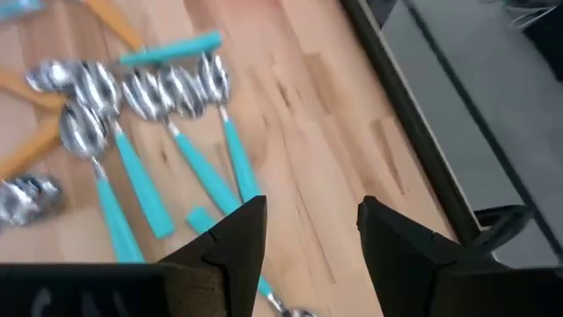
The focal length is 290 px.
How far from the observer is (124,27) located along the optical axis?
324 mm

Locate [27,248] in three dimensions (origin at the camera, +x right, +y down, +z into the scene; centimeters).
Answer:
(-21.8, 7.6, 24.1)

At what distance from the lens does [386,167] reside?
0.365 metres

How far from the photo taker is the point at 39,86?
0.277 metres

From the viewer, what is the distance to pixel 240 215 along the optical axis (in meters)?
0.086

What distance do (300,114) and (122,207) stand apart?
220 mm

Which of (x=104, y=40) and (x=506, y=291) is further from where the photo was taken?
(x=104, y=40)

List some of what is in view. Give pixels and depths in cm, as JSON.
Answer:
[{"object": "turquoise spoons", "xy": [199, 165], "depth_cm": 30.0}]

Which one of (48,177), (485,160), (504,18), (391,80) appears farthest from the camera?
(504,18)

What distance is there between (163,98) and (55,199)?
0.447 feet

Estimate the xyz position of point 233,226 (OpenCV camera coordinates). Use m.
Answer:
(-0.013, 0.018, 0.077)

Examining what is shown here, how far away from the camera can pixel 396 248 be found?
74mm

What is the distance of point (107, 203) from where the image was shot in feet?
0.863

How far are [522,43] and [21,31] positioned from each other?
2791 millimetres

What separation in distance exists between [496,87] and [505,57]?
0.322 meters

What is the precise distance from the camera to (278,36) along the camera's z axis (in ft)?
1.279

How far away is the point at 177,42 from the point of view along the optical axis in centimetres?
34.4

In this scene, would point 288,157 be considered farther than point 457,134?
No
